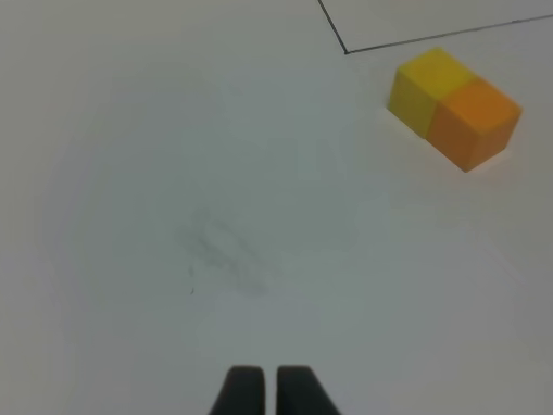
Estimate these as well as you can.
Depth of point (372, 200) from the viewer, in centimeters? 40.7
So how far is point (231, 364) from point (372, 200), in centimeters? 13.5
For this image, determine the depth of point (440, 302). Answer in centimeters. 36.6
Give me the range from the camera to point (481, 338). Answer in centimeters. 35.4
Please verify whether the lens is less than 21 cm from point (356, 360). No
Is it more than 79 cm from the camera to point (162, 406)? No
